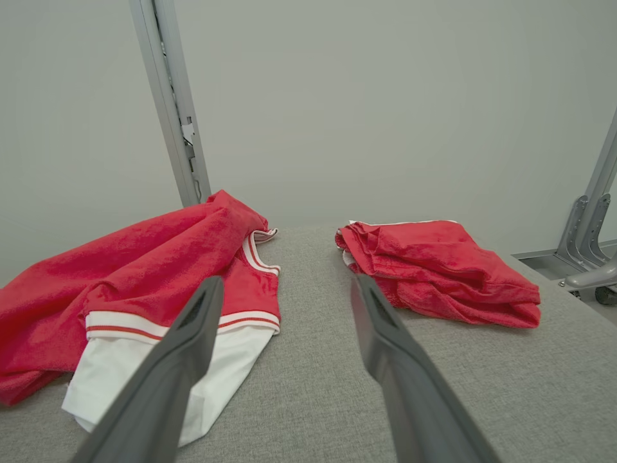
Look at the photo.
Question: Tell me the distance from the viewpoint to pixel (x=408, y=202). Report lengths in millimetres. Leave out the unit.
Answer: 787

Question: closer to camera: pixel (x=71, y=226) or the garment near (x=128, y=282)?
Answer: garment near (x=128, y=282)

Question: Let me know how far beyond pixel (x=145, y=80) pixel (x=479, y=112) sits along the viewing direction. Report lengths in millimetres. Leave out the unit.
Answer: 149

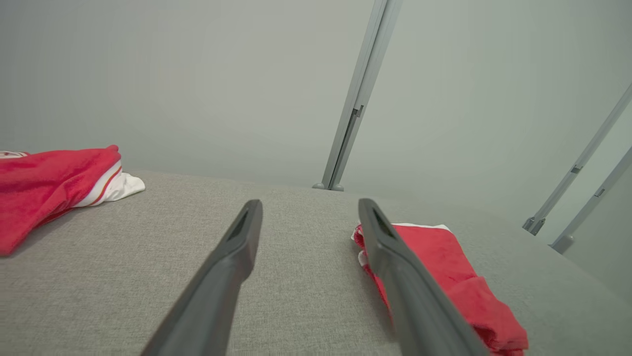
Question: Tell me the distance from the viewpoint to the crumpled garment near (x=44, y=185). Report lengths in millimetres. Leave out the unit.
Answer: 243

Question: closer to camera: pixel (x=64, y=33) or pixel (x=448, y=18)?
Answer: pixel (x=64, y=33)

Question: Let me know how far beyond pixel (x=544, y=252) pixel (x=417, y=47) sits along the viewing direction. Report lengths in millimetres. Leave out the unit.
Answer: 191

